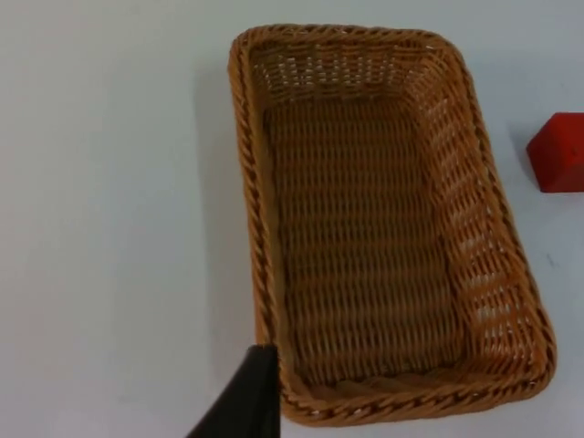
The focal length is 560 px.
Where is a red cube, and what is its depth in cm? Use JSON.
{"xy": [557, 150], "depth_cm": 46.3}
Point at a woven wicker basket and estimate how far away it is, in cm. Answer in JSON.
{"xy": [398, 306], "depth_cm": 40.2}
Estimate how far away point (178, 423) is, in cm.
35.3
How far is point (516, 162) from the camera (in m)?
0.496
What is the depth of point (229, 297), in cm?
39.6
